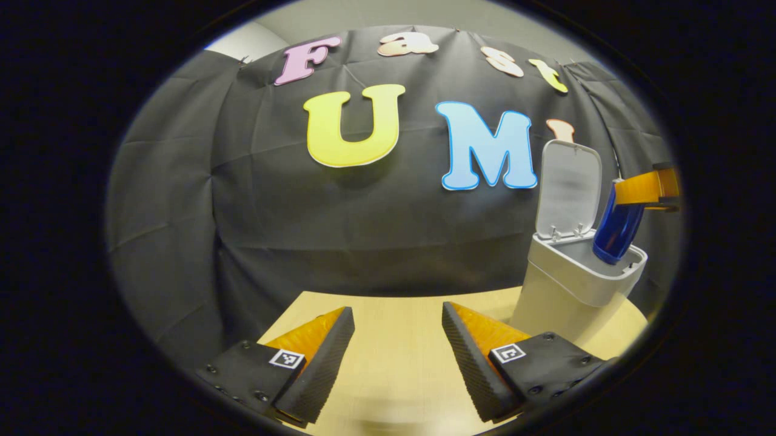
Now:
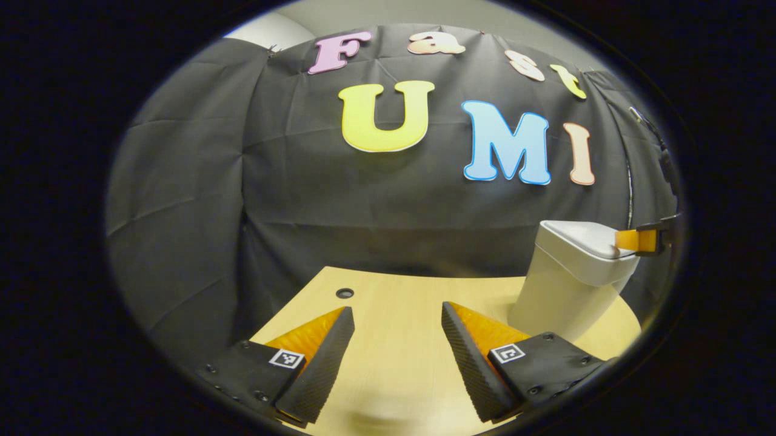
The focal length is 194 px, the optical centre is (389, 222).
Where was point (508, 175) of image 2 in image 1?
[491, 182]
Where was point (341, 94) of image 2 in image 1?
[306, 105]
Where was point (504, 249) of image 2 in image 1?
[493, 261]
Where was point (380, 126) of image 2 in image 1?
[347, 138]
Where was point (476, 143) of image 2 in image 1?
[454, 149]
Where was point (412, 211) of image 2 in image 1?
[388, 229]
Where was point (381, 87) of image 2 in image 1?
[347, 94]
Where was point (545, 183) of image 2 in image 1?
[532, 186]
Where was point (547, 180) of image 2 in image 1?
[533, 183]
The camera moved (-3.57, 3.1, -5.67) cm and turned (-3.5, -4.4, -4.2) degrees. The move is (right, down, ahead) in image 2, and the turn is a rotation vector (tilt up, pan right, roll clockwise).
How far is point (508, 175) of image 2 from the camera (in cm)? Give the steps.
In image 1: (491, 182)
Lens distortion: too large to triangulate
Depth ≈ 56.2 cm
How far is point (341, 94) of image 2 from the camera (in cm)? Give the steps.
In image 1: (306, 105)
Lens distortion: too large to triangulate
Depth ≈ 57.3 cm
